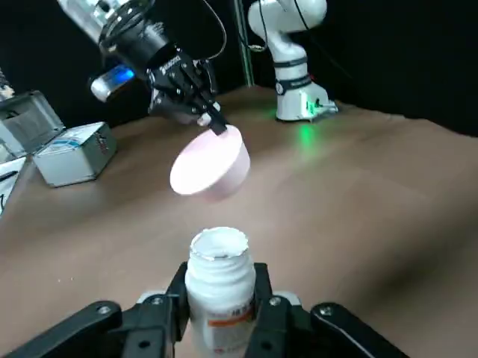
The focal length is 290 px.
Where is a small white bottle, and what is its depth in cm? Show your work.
Pixel: (221, 272)
Edges: (188, 292), (253, 292)
Size in pixels = 253 − 188 = 65 px
True size ≈ 2.9 cm
Depth = focal length × true size / size in pixels = 290 × 2.9 / 65 = 12.9 cm
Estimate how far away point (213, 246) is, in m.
0.130
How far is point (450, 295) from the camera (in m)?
0.386
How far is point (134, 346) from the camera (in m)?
0.078
